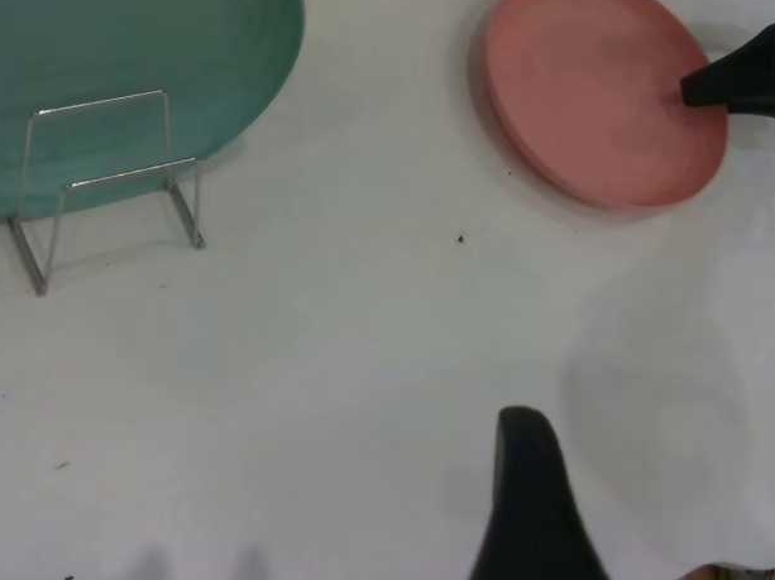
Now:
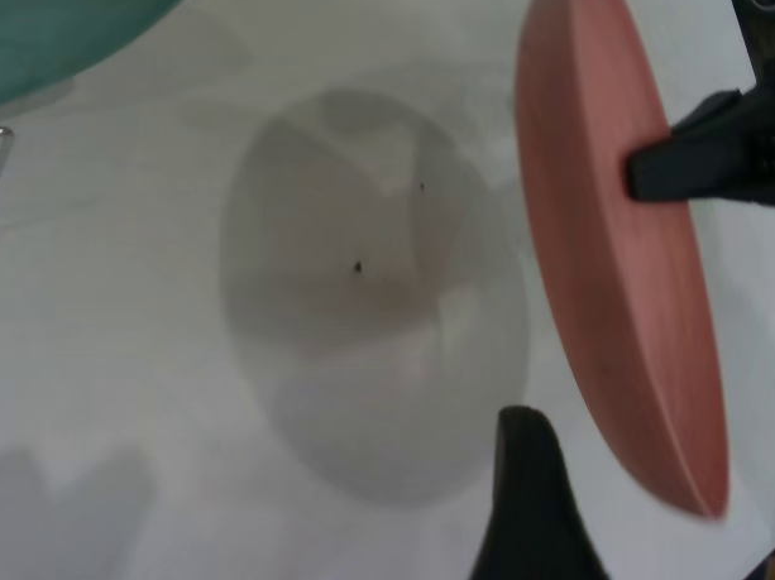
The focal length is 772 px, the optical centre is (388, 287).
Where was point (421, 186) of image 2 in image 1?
[508, 180]
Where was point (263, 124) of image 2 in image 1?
[376, 156]
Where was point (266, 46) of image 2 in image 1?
[373, 102]
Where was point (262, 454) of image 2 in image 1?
[400, 380]
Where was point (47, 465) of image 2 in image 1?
[257, 387]
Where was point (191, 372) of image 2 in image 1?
[343, 326]
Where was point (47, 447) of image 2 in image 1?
[256, 376]
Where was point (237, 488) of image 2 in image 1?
[384, 402]
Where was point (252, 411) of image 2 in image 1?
[389, 351]
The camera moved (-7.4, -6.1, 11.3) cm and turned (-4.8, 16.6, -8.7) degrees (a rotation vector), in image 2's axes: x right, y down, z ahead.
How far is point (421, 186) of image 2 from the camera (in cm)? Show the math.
Same point in image 1: (508, 180)
Lens distortion: small
Without the rotation = (508, 180) rotated by (4.8, -16.6, 8.7) degrees = (304, 116)
Shift in x = 304 - 421 = -117 px
Pixels from centre = 304 - 388 = -84 px
Depth = (focal length * move right - pixels from centre * move ahead) / shift = (772 * (-7.4) - (-84) * 11.3) / (-117) = (-5712.8 - (-949.2)) / (-117) = -4763.6 / (-117) = 40.7 cm
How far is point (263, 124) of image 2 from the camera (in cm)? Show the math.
Same point in image 1: (376, 156)
Lens distortion: small
Without the rotation = (376, 156) rotated by (4.8, -16.6, 8.7) degrees = (170, 63)
Shift in x = 170 - 263 = -93 px
Pixels from centre = 170 - 388 = -218 px
Depth = (focal length * move right - pixels from centre * move ahead) / shift = (772 * (-7.4) - (-218) * 11.3) / (-93) = (-5712.8 - (-2463.4)) / (-93) = -3249.4 / (-93) = 34.9 cm
